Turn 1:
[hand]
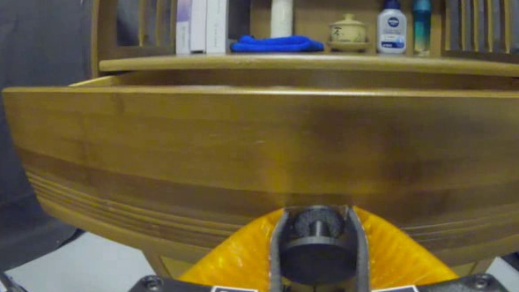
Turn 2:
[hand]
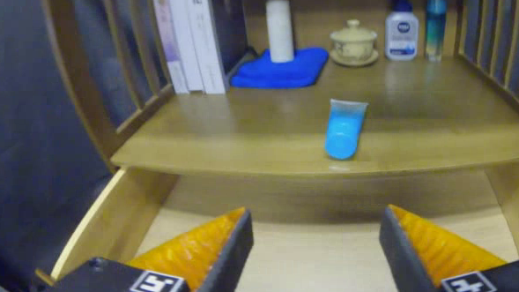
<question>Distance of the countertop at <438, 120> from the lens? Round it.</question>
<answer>roughly 28 cm</answer>
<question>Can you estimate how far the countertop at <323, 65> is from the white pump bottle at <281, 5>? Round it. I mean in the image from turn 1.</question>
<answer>roughly 35 cm</answer>
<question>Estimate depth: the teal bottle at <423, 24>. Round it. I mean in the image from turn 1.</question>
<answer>roughly 45 cm</answer>
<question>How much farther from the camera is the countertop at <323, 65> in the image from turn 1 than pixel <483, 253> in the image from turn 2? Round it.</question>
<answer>16 cm</answer>
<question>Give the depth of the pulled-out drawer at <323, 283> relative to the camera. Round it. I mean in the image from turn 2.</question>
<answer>roughly 28 cm</answer>
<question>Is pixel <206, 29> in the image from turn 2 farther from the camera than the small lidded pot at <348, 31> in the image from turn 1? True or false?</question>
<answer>false</answer>
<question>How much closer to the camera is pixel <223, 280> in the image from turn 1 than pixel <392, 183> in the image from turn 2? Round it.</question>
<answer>27 cm</answer>
